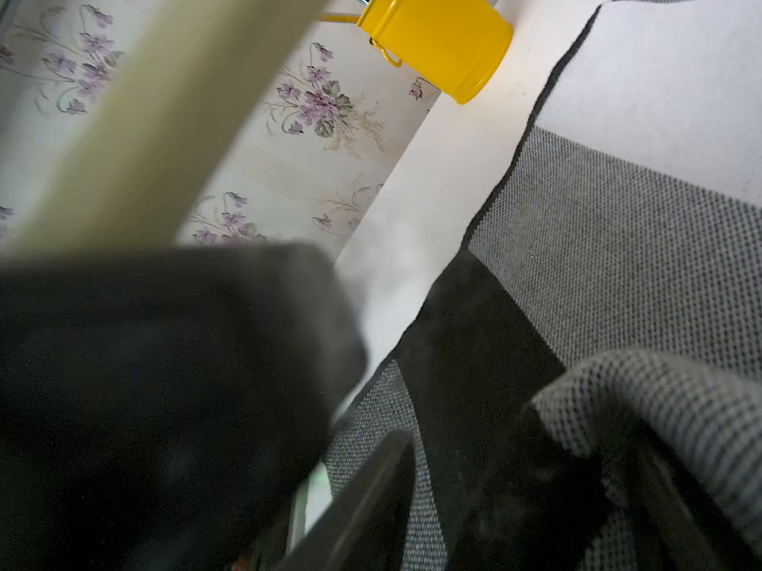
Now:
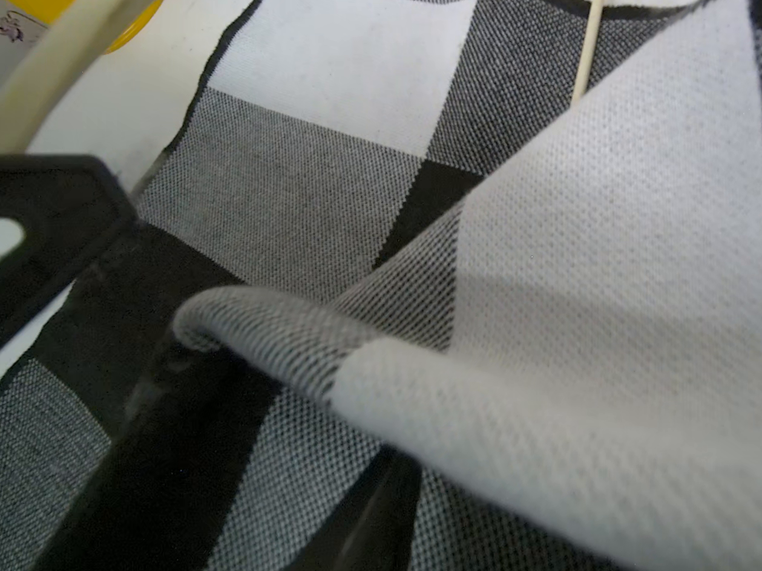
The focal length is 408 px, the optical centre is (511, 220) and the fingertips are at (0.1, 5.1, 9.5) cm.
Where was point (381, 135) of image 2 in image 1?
[753, 190]
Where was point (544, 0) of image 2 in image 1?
out of view
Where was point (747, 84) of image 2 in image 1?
out of view
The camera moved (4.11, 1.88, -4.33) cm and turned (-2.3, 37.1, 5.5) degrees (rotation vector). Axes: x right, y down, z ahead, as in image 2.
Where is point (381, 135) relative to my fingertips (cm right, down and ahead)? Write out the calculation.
In image 1: (753, 190)
Lens distortion: small
Corrected for the turn = (753, 190) rotated by (2.3, -37.1, -5.5) degrees = (462, 170)
Disparity in x = 462 - 381 = 81 px
Pixels from centre = 462 - 511 = -49 px
Depth = (focal length · move right - pixels from centre · move ahead) / disparity = (408 · 4.11 - (-49) · (-4.33)) / 81 = (1676.88 - 212.17) / 81 = 1464.71 / 81 = 18.1 cm
Right of the camera ≈ -5.8 cm
Down from the camera ≈ -3.5 cm
Offset = (right, down, depth) - fingertips = (-5.8, -3.5, 18.1) - (0.1, 5.1, 9.5) = (-5.9, -8.6, 8.6) cm
Would closing now pinch that exact spot? no
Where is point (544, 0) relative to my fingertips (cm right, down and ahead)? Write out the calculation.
In image 1: out of view, so can't triangulate
Depth ≈ 17.3 cm
Right of the camera ≈ 1.4 cm
Down from the camera ≈ -8.7 cm
Offset = (right, down, depth) - fingertips = (1.4, -8.7, 17.3) - (0.1, 5.1, 9.5) = (1.3, -13.8, 7.8) cm
Would closing now pinch that exact spot? no
